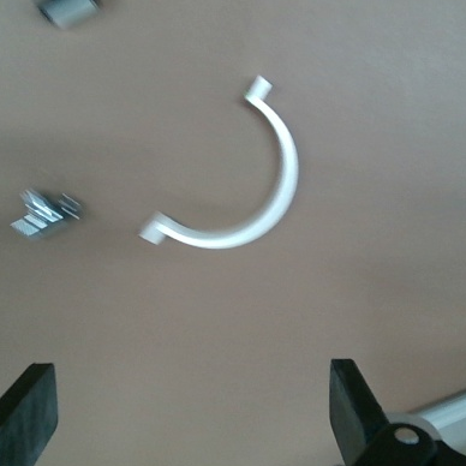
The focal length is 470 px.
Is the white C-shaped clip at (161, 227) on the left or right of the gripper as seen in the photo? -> Left.
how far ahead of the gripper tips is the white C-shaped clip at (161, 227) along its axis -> Approximately 0.309 m.
